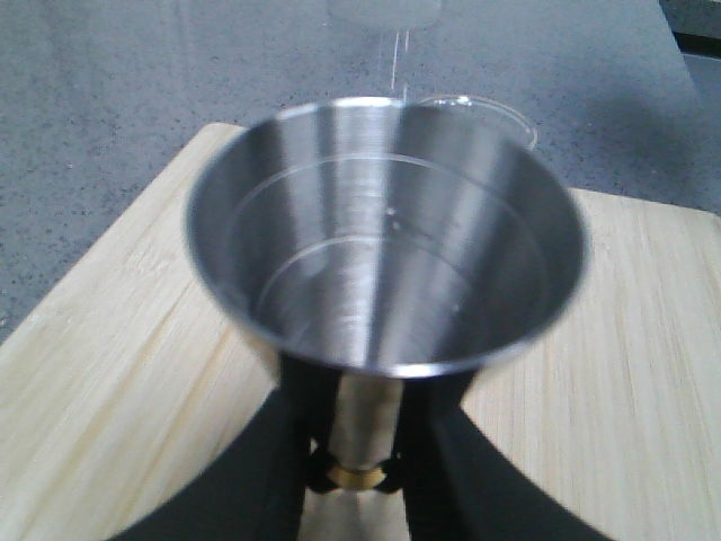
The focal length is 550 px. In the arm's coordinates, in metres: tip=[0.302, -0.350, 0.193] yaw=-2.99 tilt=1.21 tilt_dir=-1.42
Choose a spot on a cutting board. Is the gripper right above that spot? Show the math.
Cutting board: at (128, 380)
Going straight down, the gripper lands at: (359, 405)
Offset right in the image ~ -0.075 m
Offset up in the image ~ 0.045 m
Image right, in the arm's axes = (cos(yaw), sin(yaw)) = (cos(-2.99), sin(-2.99)) = (-0.989, -0.151)
Image up, in the arm's axes = (-sin(yaw), cos(yaw)) = (0.151, -0.989)
Move = offset right * image right + offset up * image up = -0.075 * (-0.989, -0.151) + 0.045 * (0.151, -0.989) = (0.081, -0.033) m
Target = tip + move = (0.302, -0.350) + (0.081, -0.033) = (0.383, -0.383) m
Distance to move = sqrt(0.081**2 + (-0.033)**2) = 0.087 m
Lined up (within 0.02 m)? 0.087 >= 0.02, so no
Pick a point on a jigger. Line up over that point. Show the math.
Jigger: at (389, 248)
Going straight down, the gripper lands at: (359, 405)
Offset right in the image ~ 0.004 m
Offset up in the image ~ 0.004 m
Image right, in the arm's axes = (cos(yaw), sin(yaw)) = (cos(-2.99), sin(-2.99)) = (-0.989, -0.151)
Image up, in the arm's axes = (-sin(yaw), cos(yaw)) = (0.151, -0.989)
Move = offset right * image right + offset up * image up = 0.004 * (-0.989, -0.151) + 0.004 * (0.151, -0.989) = (-0.003, -0.005) m
Target = tip + move = (0.302, -0.350) + (-0.003, -0.005) = (0.299, -0.355) m
Distance to move = sqrt((-0.003)**2 + (-0.005)**2) = 0.006 m
Lined up to begin with (within 0.02 m)? 0.006 < 0.02, so yes
